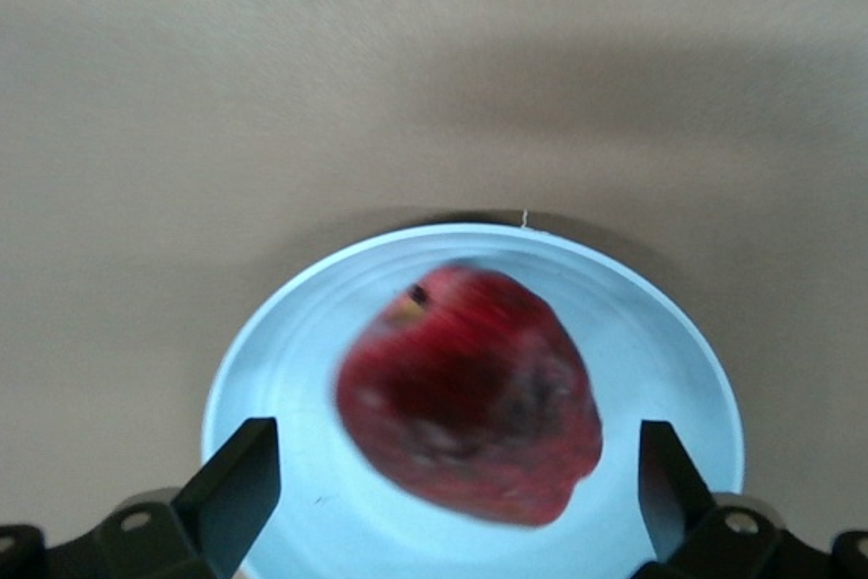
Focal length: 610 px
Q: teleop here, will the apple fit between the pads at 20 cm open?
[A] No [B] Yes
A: B
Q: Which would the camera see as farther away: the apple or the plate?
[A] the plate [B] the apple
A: A
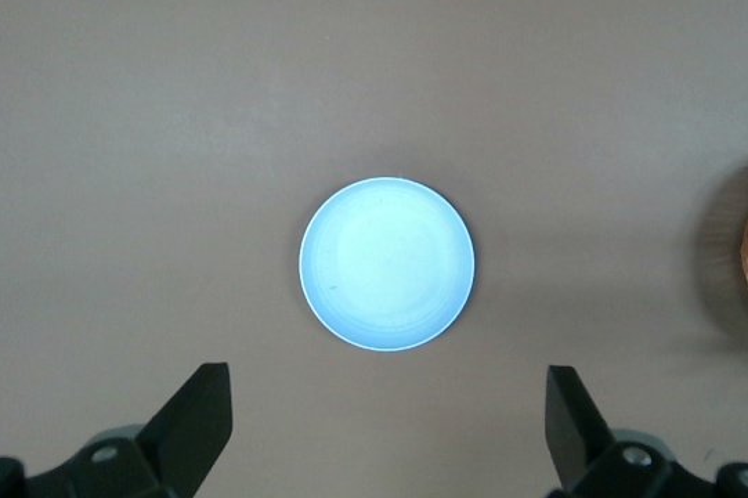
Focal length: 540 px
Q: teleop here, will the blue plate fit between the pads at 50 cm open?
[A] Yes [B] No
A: A
